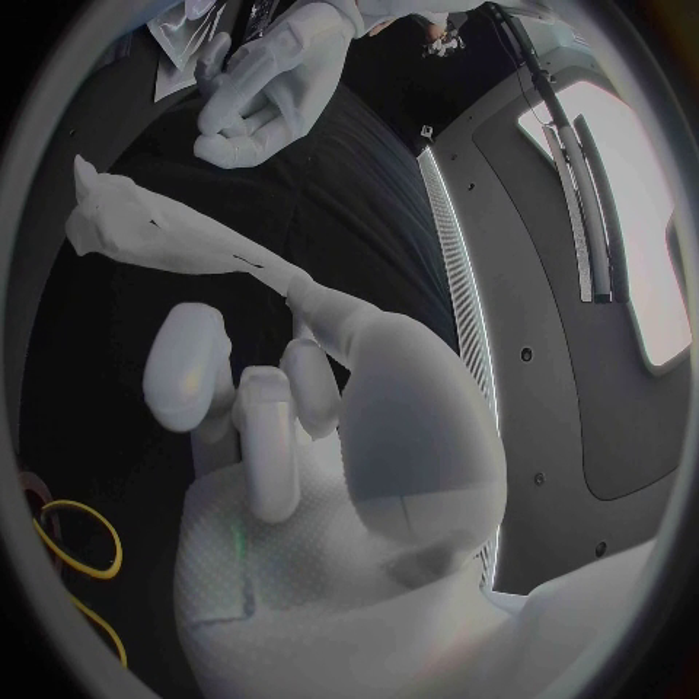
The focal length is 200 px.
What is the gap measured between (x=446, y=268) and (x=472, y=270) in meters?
0.255

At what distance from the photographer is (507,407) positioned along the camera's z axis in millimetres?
1036

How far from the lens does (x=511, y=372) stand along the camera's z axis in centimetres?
104.5

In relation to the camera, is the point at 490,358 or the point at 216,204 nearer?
the point at 216,204

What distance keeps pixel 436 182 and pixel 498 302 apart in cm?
132.2

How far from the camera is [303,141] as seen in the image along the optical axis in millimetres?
749

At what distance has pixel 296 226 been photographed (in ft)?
2.127

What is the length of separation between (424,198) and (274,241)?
1.777 meters

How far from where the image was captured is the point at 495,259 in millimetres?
1196

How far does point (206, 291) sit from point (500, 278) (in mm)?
1725

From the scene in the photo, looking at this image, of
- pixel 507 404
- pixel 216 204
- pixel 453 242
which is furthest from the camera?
pixel 453 242

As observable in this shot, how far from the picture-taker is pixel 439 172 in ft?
5.572

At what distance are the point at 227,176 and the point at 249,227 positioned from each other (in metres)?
0.193

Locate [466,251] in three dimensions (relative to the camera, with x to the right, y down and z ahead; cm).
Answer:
(105.9, -67.4, 141.6)

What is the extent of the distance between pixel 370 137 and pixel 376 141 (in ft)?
0.247

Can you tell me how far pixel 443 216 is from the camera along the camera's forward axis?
1.631 metres

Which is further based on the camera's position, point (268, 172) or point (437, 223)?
point (437, 223)

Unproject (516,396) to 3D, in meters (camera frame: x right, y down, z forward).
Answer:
(1.151, 0.255, 0.996)

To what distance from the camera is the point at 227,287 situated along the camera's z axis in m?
0.447

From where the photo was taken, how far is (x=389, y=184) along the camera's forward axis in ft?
3.971

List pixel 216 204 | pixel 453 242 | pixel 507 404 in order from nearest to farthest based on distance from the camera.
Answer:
pixel 216 204 < pixel 507 404 < pixel 453 242

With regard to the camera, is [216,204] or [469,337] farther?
[469,337]

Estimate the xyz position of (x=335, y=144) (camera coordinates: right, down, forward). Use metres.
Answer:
(-0.046, -0.951, 0.906)
